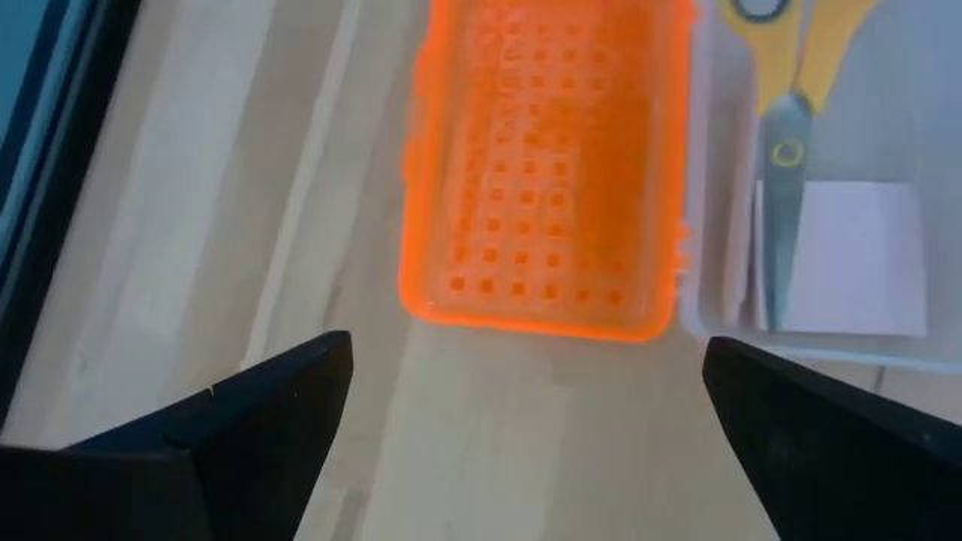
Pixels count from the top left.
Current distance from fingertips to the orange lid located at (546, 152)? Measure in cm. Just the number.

18.8

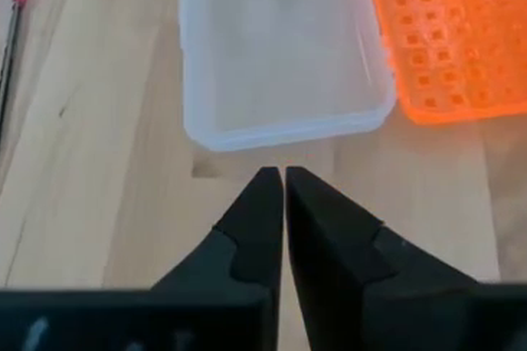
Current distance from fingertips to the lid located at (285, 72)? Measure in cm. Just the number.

23.6

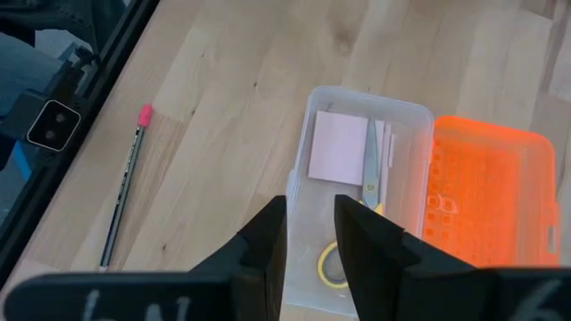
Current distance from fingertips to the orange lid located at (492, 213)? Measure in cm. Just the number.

31.1

